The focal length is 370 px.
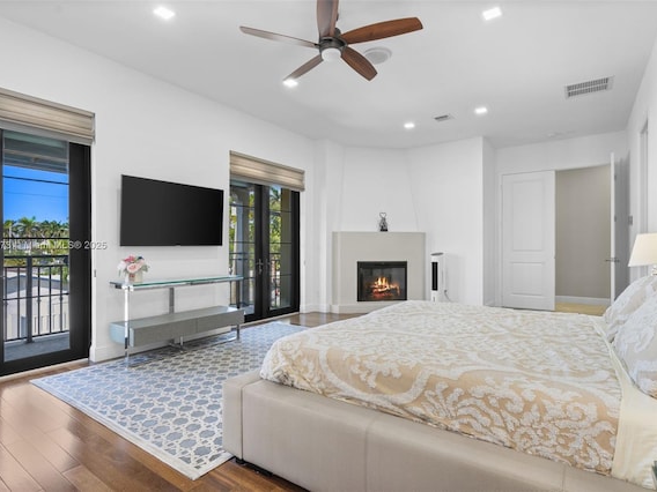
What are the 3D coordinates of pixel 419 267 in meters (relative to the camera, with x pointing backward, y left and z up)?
(-6.60, -1.60, -0.38)

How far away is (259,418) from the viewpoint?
181cm

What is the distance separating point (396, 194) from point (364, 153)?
37.1 inches

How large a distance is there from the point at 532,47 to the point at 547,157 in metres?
3.55

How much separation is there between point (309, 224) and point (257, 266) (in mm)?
1218

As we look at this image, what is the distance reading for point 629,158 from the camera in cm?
532

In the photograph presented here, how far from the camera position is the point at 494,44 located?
3.36m

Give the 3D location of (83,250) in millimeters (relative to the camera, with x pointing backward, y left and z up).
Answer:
(-3636, 2375, -40)

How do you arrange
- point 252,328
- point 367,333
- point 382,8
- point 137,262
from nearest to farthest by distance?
point 367,333 < point 382,8 < point 137,262 < point 252,328

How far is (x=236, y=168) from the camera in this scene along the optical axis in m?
5.00

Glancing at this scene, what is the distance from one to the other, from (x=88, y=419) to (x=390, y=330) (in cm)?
202

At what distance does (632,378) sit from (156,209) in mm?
4055

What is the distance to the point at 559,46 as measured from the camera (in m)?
3.41

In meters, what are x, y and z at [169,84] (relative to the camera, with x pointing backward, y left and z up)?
(-4.22, 1.79, 1.82)

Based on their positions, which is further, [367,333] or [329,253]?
[329,253]

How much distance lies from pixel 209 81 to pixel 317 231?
2.96 metres

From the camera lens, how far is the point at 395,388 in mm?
1597

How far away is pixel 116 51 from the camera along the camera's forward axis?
3.56m

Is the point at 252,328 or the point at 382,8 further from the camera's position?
the point at 252,328

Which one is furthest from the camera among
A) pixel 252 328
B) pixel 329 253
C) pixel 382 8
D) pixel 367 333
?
pixel 329 253

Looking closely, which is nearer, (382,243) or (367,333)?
(367,333)

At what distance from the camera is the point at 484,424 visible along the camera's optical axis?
1393mm

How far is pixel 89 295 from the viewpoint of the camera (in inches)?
144
